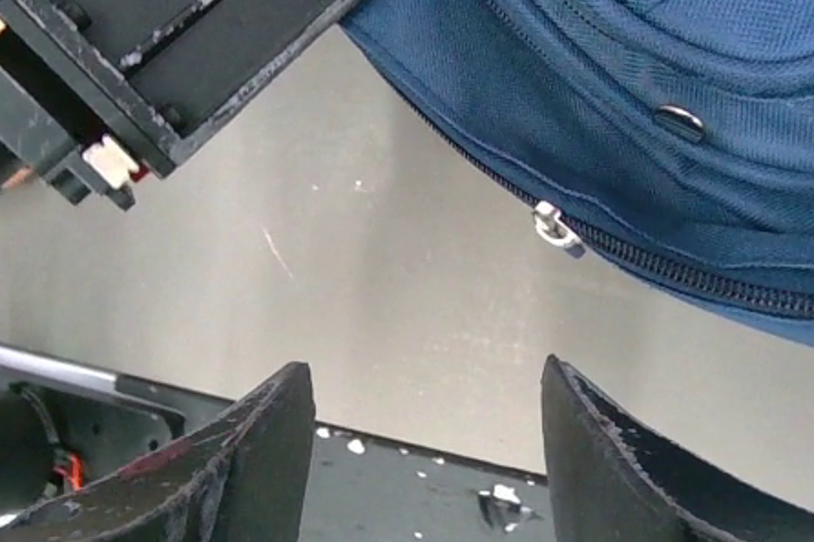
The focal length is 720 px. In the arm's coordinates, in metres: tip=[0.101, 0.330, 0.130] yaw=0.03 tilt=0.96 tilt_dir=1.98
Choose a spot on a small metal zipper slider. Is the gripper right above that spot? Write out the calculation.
Small metal zipper slider: at (553, 223)
Where the gripper would land: (591, 337)
Offset right in the image ≈ 0.013 m, after correcting for the viewing angle (in raw pixels, the point is left of the landing spot)
Offset up in the image ≈ 0.035 m
Image right, in the arm's axes = (cos(yaw), sin(yaw)) = (cos(0.03), sin(0.03)) = (1.000, 0.030)
Image up, in the arm's axes = (-sin(yaw), cos(yaw)) = (-0.030, 1.000)
Move = offset right · image right + offset up · image up = 0.013 · (1.000, 0.030) + 0.035 · (-0.030, 1.000) = (0.012, 0.035) m
Goal = tip + move = (0.101, 0.330) + (0.012, 0.035) = (0.113, 0.365) m
Distance to move = √(0.012² + 0.035²) = 0.037 m
Lined up (within 0.02 m)? 0.037 ≥ 0.02, so no
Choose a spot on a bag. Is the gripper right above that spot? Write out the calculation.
Bag: at (776, 57)
Where the gripper would land: (591, 337)
Offset right in the image ≈ 0.065 m
Offset up in the image ≈ 0.066 m
Image right, in the arm's axes = (cos(yaw), sin(yaw)) = (cos(0.03), sin(0.03)) = (1.000, 0.030)
Image up, in the arm's axes = (-sin(yaw), cos(yaw)) = (-0.030, 1.000)
Move = offset right · image right + offset up · image up = 0.065 · (1.000, 0.030) + 0.066 · (-0.030, 1.000) = (0.063, 0.068) m
Goal = tip + move = (0.101, 0.330) + (0.063, 0.068) = (0.164, 0.398) m
Distance to move = √(0.063² + 0.068²) = 0.093 m
Lined up (within 0.02 m)? 0.093 ≥ 0.02, so no
